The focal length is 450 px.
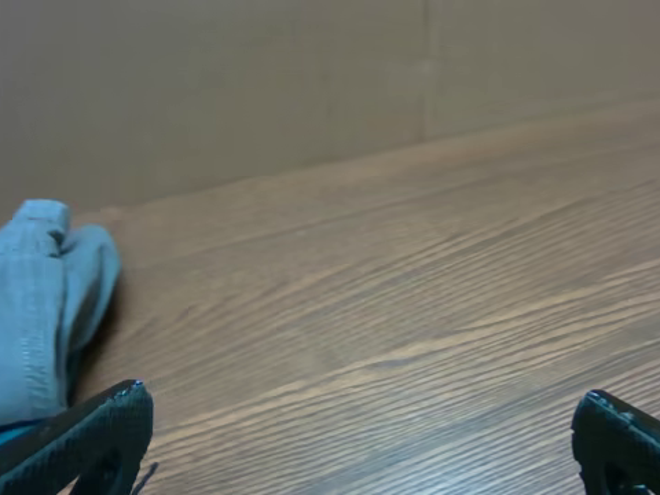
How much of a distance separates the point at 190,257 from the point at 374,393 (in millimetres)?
255

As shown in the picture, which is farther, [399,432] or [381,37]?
[381,37]

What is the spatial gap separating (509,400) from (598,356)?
8.0 cm

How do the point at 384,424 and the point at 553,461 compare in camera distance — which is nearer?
the point at 553,461

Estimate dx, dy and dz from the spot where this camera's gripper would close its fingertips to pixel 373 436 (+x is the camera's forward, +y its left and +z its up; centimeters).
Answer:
(17.8, -2.0, -8.3)

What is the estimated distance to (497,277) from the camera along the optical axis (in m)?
0.39

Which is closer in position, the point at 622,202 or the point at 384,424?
the point at 384,424

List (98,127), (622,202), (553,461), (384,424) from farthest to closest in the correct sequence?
(98,127) > (622,202) > (384,424) > (553,461)

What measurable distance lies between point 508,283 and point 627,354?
107 mm

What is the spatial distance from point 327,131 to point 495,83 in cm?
27.3

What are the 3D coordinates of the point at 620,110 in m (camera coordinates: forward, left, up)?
(0.720, -0.496, 0.234)

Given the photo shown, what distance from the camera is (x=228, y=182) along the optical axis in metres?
0.61

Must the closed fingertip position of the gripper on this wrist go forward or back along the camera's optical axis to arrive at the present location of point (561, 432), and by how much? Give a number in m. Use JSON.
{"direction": "forward", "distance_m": 0.163}

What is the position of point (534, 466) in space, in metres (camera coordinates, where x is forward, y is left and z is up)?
(0.243, -0.116, -0.125)

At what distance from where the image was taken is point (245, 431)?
0.943 ft

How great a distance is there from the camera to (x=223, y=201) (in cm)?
56.8

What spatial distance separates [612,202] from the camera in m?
0.47

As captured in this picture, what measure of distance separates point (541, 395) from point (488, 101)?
0.52 m

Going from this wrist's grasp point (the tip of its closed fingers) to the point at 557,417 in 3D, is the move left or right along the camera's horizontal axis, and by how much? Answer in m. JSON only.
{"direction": "right", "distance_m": 0.135}

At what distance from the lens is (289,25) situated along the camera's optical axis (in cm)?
53.8

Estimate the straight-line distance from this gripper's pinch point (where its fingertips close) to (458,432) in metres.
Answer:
0.20

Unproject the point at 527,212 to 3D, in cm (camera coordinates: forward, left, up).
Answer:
(47.5, -21.7, 3.9)

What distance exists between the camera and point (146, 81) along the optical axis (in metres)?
0.53

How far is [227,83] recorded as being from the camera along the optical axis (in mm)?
551

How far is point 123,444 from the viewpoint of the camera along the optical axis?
3.49 inches

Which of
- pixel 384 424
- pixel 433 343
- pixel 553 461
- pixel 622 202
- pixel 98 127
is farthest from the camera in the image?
pixel 98 127

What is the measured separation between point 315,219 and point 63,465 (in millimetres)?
440
